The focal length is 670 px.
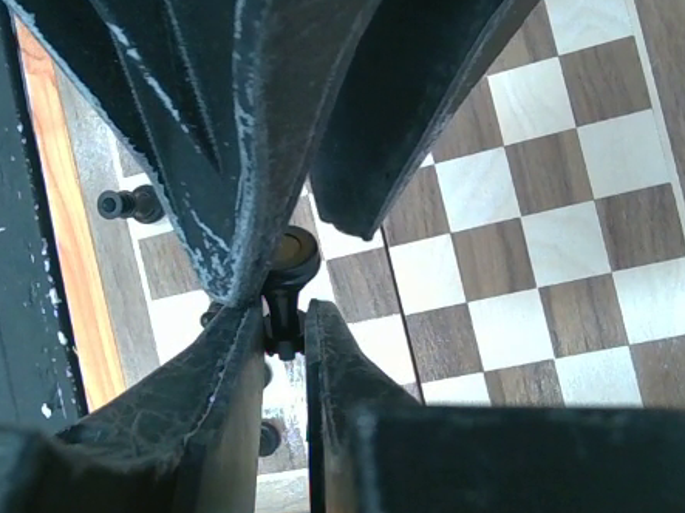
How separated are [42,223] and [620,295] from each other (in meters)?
0.295

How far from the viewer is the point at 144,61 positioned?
9.0cm

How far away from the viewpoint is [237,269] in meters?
0.116

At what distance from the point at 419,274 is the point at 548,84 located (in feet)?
0.315

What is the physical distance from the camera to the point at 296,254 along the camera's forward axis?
135 mm

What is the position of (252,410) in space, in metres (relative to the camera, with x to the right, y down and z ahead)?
(-0.017, 0.028, 0.123)

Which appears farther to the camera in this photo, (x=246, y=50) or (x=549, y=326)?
(x=549, y=326)

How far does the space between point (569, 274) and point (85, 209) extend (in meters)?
0.230

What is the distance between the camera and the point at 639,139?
0.272 metres

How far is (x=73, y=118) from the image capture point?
1.062ft

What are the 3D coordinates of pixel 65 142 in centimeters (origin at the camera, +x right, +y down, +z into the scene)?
(-15.1, -6.2, 35.3)

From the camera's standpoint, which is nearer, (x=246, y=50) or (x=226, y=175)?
(x=246, y=50)

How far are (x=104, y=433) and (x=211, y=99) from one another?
0.148 ft

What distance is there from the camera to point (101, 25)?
0.102m

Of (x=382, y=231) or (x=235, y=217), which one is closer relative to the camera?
(x=235, y=217)

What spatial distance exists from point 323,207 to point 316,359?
0.052 metres

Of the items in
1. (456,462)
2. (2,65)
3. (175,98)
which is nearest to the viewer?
(456,462)

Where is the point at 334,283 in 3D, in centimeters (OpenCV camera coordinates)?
(-0.4, 1.2, 30.1)

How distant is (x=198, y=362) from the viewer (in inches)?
4.03

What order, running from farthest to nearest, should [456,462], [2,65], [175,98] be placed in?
[2,65] → [175,98] → [456,462]

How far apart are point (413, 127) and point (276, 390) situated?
21.6cm

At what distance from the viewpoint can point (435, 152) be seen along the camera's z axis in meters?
0.288

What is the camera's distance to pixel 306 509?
0.314 meters
